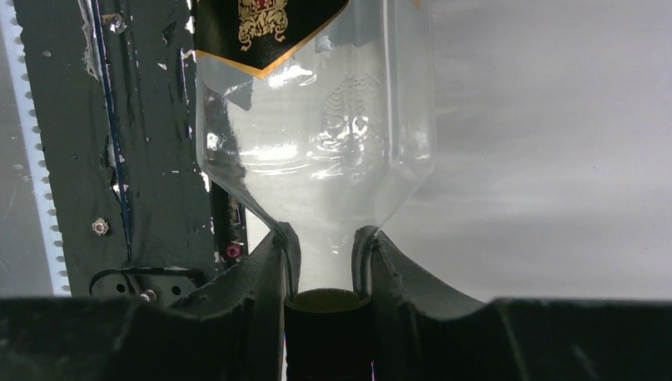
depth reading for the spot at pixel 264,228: 217 millimeters.
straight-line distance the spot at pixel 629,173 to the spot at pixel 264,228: 198 millimeters.
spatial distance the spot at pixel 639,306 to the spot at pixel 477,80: 172 millimeters.
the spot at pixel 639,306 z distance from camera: 34 millimeters.
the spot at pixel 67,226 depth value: 235 millimeters.
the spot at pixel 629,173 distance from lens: 183 millimeters.
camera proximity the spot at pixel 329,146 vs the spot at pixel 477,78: The spot at pixel 329,146.
